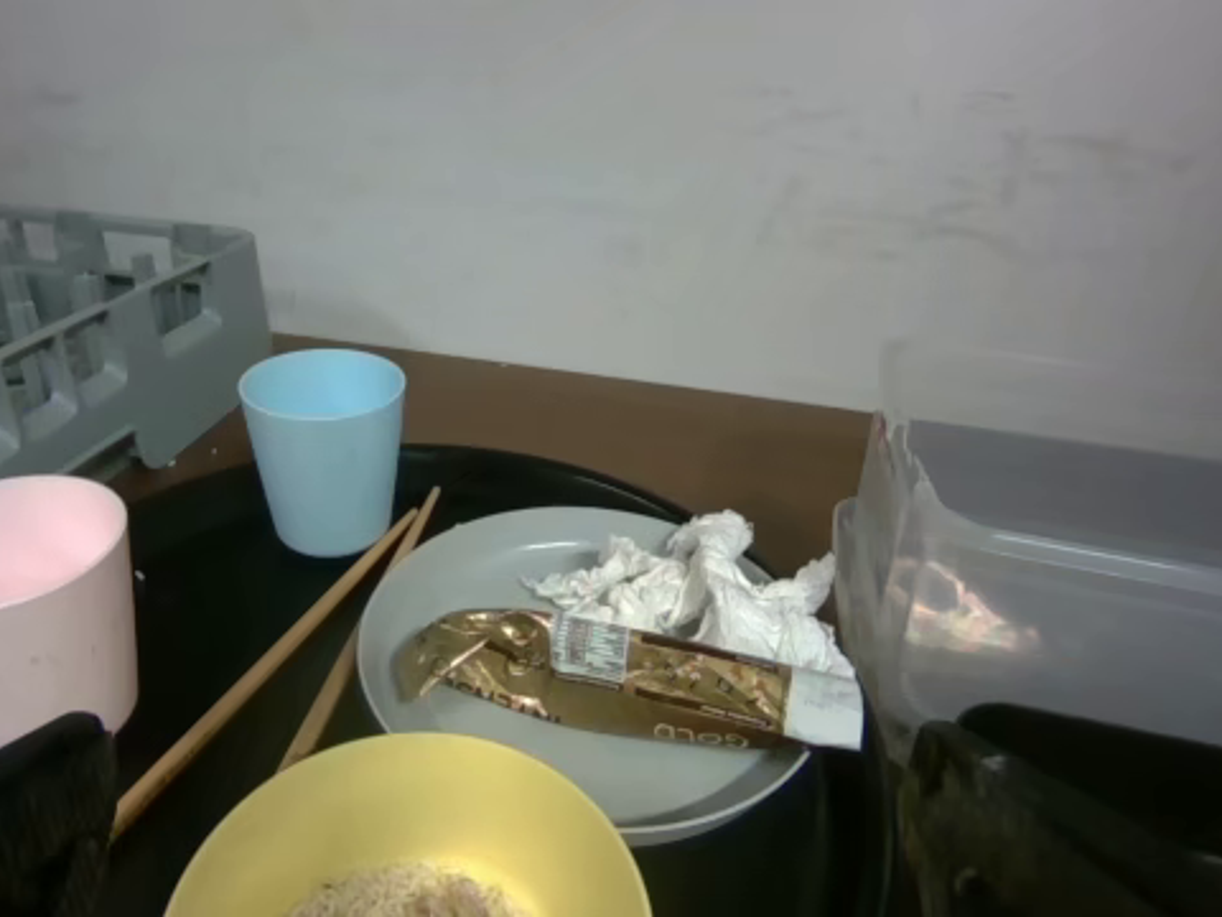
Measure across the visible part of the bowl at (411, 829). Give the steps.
Real span: about 11.1 cm
Edges: (217, 825), (614, 825)
Span in pixels = 614 - 217 = 397 px
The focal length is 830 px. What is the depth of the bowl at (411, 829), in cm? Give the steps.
Distance from the camera = focal length * real span / span in pixels = 830 * 11.1 / 397 = 23.2 cm
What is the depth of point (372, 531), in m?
0.409
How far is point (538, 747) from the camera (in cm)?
30.8
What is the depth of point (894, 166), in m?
0.516
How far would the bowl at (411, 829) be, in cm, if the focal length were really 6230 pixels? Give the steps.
Distance from the camera = focal length * real span / span in pixels = 6230 * 11.1 / 397 = 174.2 cm
